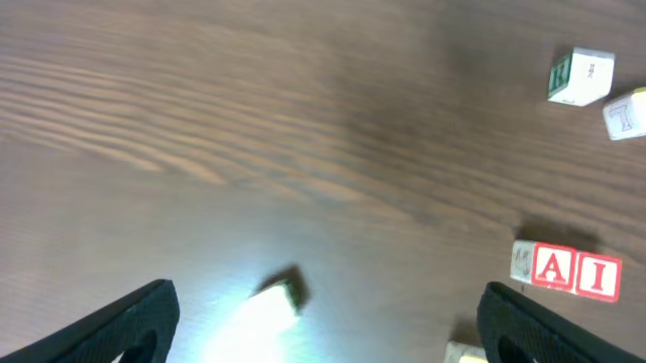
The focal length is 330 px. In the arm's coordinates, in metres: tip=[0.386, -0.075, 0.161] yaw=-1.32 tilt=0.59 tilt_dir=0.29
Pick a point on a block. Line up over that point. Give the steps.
Block: pixel (581, 71)
Going straight down, the gripper lands at: (330, 251)
Offset right in the image ≈ 0.194 m
Offset up in the image ≈ 0.139 m
Image right, in the arm's axes = (cos(yaw), sin(yaw)) = (cos(-1.32), sin(-1.32)) = (0.248, -0.969)
Image up, in the arm's axes = (-sin(yaw), cos(yaw)) = (0.969, 0.248)
Move = offset right × image right + offset up × image up = 0.194 × (0.248, -0.969) + 0.139 × (0.969, 0.248) = (0.183, -0.154) m
New position = tip + move = (0.386, -0.075) + (0.183, -0.154) = (0.569, -0.229) m
Length of the move = √(0.183² + (-0.154)²) = 0.239 m
Lined up before the move (within 0.02 m)? 0.239 ≥ 0.02, so no
